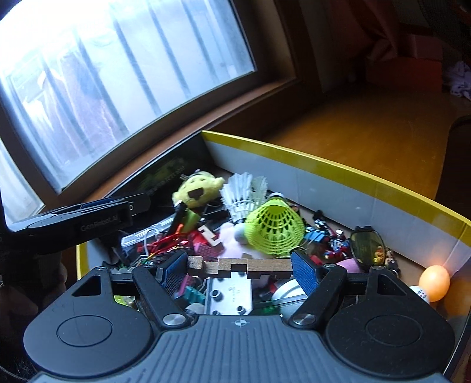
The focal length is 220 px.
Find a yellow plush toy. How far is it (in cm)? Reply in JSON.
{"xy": [197, 190], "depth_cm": 36.4}
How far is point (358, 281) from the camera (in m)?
0.083
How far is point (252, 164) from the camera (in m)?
0.358
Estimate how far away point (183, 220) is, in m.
0.327
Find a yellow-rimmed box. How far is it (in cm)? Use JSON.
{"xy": [338, 173], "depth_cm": 22.3}
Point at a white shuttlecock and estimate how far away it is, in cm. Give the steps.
Pixel: (244, 191)
Endpoints: (225, 208), (263, 176)
Apparent span = √((263 - 225)² + (208 - 176)²) = 50 px
Real span ≈ 6.4 cm
Distance from the camera = focal length · real span / apparent span = 220 · 6.4 / 50 = 28.2 cm
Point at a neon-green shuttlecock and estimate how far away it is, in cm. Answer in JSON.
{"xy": [273, 229], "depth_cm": 23.4}
